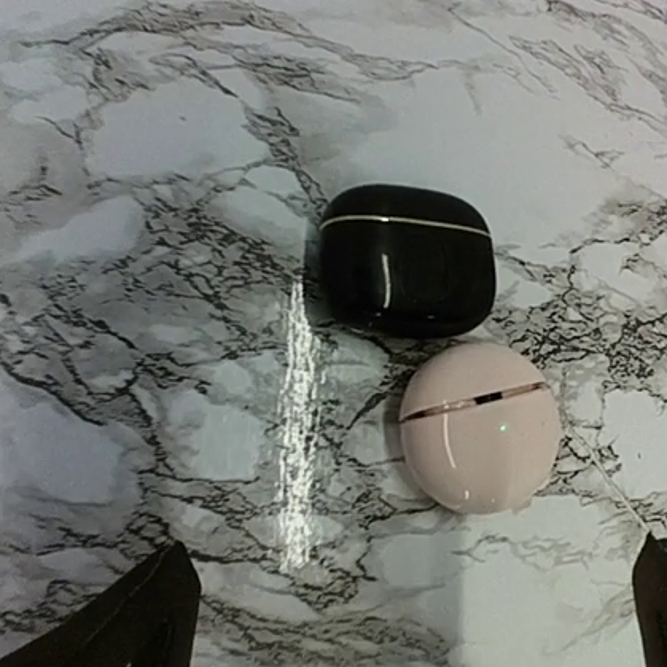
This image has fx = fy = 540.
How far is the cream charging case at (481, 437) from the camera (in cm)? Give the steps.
Real span: about 4.9 cm
Opposite edges: (463, 344), (496, 511)
Span in the image = sqrt((496 - 463)^2 + (511 - 344)^2) = 170 px
Depth = focal length * real span / span in the image = 540 * 4.9 / 170 = 15.6 cm
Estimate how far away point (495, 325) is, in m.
0.178
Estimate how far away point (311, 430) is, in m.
0.146
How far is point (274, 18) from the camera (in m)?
0.182
